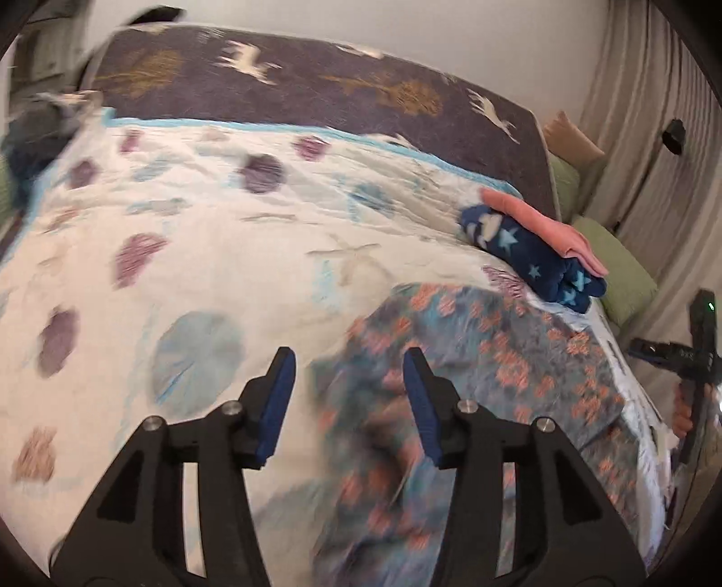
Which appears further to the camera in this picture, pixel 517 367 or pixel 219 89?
pixel 219 89

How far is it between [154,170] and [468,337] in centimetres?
70.8

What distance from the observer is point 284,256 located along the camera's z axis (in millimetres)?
324

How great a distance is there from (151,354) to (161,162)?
540 millimetres

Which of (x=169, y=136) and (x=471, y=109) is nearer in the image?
(x=169, y=136)

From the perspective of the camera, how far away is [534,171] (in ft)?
2.925

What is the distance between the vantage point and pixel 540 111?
0.966 metres

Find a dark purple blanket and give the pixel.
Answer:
(315, 86)

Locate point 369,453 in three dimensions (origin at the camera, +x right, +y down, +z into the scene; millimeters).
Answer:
(13, 109, 155)

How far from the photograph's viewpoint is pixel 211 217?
1.293 feet

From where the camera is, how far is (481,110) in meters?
0.866

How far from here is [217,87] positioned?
640mm

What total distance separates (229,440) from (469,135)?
3.510 ft

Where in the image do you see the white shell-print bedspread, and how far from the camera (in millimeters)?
(225, 252), 321 millimeters

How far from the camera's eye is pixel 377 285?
0.315 meters

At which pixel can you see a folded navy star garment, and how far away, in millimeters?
[536,257], 385 millimeters

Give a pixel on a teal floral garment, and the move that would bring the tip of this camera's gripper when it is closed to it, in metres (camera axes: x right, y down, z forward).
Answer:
[474,361], offset (0.120, 0.039, 0.109)

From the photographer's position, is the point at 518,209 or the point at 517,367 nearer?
the point at 517,367

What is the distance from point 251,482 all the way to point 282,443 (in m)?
0.038

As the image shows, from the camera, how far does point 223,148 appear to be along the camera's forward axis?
559mm

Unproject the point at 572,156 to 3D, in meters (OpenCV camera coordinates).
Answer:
(1.112, -0.641, 0.934)
